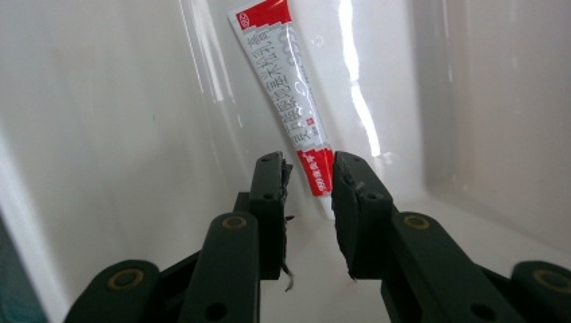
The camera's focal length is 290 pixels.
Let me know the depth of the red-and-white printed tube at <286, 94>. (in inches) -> 6.6 inches
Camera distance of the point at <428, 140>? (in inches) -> 7.3 inches
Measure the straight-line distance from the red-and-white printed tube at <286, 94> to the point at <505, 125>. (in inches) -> 5.4 inches
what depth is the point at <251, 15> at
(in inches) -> 6.4 inches
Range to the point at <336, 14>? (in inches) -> 6.6 inches
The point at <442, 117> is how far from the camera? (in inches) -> 7.1 inches
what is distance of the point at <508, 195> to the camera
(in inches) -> 7.4 inches
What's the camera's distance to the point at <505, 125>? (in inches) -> 7.1 inches
